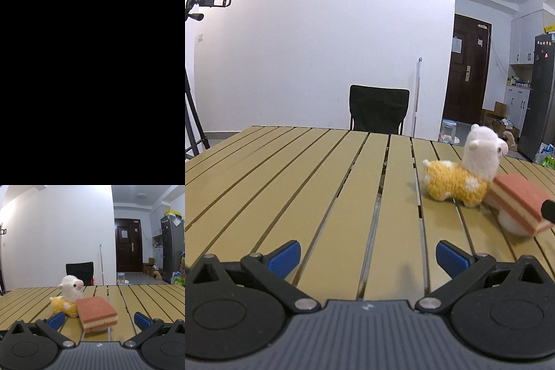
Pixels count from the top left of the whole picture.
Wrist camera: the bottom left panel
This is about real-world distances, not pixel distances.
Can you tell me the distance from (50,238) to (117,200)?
307.3 cm

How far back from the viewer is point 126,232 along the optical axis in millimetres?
3608

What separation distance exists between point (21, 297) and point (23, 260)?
1858 mm

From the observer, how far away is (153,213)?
9.631ft

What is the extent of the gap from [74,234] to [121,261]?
256.1 centimetres

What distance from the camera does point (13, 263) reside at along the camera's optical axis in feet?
6.381

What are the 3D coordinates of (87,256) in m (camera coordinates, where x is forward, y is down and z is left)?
(1.718, -0.352, 0.078)

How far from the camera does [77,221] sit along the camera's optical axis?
163.5 cm

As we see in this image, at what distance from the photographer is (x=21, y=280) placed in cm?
198.9

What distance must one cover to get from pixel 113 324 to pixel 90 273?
1105 millimetres

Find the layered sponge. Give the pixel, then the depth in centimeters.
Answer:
(97,314), 18.7 centimeters

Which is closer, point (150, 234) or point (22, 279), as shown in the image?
point (22, 279)

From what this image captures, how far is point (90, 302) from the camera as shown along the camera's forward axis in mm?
235

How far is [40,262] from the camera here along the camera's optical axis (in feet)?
6.063

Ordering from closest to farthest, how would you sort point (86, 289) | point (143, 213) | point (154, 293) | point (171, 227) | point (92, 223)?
point (154, 293) → point (86, 289) → point (92, 223) → point (171, 227) → point (143, 213)

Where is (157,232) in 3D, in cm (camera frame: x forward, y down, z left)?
(292.1, -164.5, -219.8)

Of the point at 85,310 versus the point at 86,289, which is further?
the point at 86,289

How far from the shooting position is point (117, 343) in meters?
0.052
